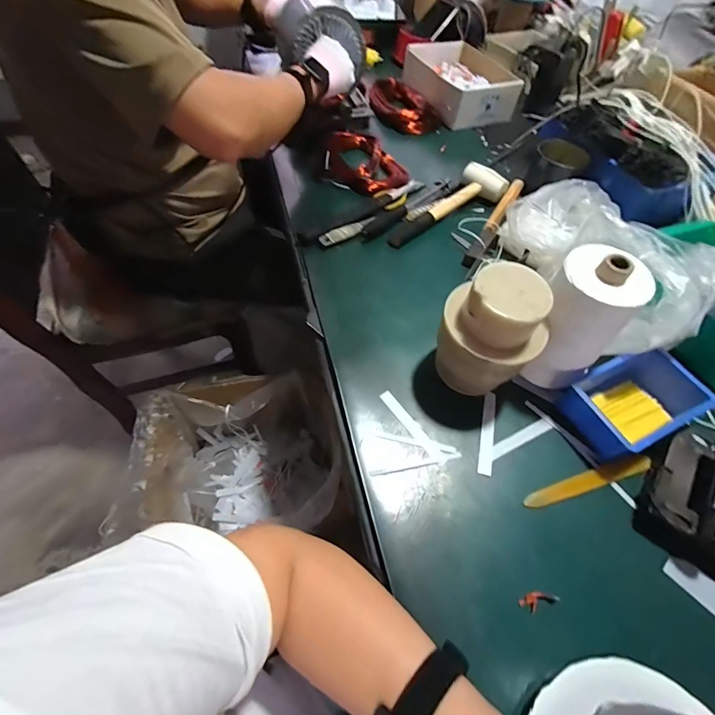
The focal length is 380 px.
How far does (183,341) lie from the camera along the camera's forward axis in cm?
96.5

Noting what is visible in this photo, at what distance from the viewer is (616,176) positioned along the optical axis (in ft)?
2.278

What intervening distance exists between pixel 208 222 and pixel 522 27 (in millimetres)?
1146

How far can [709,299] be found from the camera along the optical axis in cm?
44.3

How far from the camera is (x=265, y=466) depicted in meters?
0.903

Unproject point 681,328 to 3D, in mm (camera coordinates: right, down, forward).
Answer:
(375, -33, 440)

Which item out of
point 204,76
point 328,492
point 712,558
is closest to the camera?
point 712,558

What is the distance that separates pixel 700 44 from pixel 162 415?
4.981 feet

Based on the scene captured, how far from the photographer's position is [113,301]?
81.3 centimetres

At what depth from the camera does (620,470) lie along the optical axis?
431mm

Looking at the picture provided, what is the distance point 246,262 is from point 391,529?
0.706 meters

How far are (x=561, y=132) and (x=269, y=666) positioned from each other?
996 mm

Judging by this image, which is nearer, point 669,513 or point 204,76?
point 669,513

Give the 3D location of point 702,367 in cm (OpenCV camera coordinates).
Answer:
(47.3, 1.5, 52.0)

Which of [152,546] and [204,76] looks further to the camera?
[204,76]

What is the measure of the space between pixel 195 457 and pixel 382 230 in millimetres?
764

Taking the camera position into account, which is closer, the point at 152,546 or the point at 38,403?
the point at 152,546

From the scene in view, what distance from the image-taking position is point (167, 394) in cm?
80.6

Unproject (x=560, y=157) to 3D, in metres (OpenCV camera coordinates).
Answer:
(0.393, -0.386, 0.742)

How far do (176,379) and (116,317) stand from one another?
0.390 m

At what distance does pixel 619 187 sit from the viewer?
701 millimetres

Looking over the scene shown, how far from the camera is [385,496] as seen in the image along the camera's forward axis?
0.418m

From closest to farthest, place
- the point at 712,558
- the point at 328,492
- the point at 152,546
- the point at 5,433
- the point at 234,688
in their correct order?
the point at 234,688
the point at 152,546
the point at 712,558
the point at 328,492
the point at 5,433
